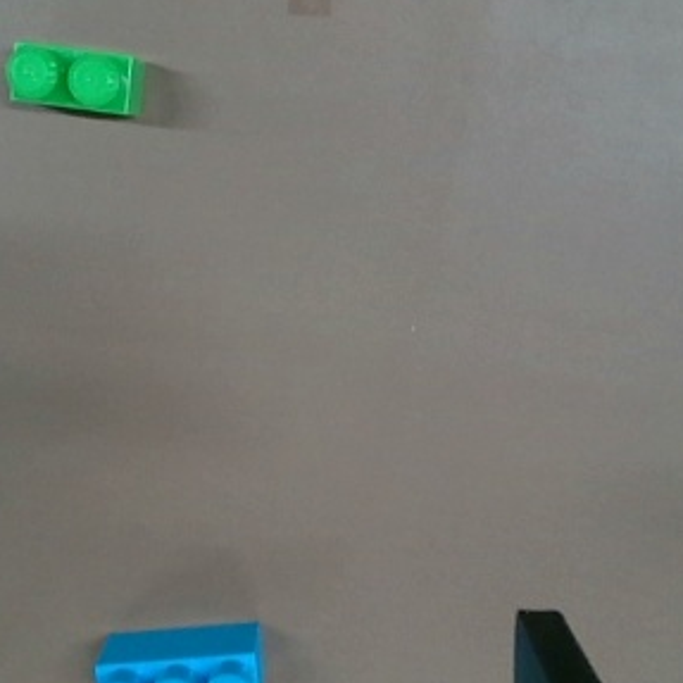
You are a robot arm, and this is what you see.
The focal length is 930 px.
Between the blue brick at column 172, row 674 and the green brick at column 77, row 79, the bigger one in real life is the blue brick.
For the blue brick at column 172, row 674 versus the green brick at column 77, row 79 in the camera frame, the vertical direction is down.
